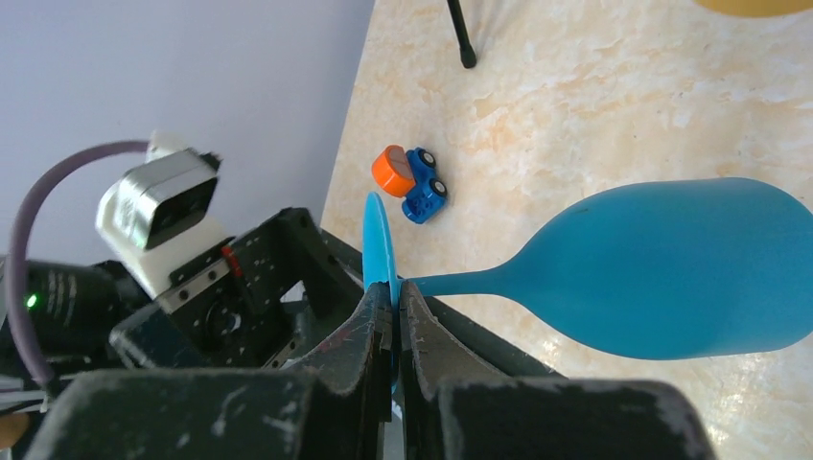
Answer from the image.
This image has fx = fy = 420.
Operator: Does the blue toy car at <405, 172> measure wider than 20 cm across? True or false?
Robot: False.
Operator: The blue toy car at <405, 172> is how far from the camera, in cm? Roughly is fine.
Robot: It's 51 cm away.
